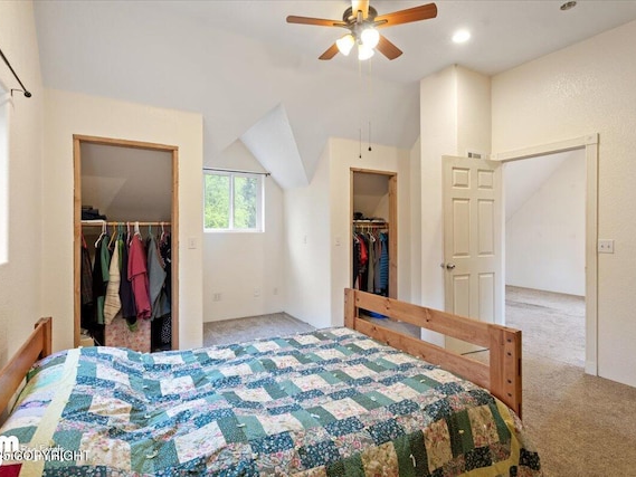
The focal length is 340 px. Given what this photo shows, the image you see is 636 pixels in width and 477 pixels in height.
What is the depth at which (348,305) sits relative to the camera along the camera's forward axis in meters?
2.43

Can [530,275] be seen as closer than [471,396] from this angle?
No

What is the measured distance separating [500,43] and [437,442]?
127 inches

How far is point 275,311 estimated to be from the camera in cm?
505

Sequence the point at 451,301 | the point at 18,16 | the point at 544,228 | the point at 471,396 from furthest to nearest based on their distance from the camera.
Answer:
the point at 544,228, the point at 451,301, the point at 18,16, the point at 471,396

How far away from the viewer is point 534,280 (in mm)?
6730

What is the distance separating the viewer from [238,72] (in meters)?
3.20

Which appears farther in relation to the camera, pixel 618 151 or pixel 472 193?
pixel 472 193

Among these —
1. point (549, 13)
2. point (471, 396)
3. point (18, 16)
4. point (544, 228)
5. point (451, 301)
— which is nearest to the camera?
point (471, 396)

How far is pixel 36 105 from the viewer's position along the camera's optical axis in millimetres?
2461

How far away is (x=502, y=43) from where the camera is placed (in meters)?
2.98

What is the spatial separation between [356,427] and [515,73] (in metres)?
3.75

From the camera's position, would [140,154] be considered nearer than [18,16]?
No

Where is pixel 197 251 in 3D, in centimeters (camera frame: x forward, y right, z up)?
(335, -116, -13)

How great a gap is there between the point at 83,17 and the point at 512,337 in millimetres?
3386

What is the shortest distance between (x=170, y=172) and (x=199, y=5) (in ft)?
5.42

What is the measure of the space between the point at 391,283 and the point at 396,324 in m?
0.55

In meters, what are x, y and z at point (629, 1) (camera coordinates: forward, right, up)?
(2.38, 2.20, 1.67)

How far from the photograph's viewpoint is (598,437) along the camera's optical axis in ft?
6.51

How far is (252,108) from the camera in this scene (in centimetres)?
354

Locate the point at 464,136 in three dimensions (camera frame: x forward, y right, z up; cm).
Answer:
(344, 148, 103)

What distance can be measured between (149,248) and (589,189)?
158 inches

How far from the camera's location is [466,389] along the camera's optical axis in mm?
1417
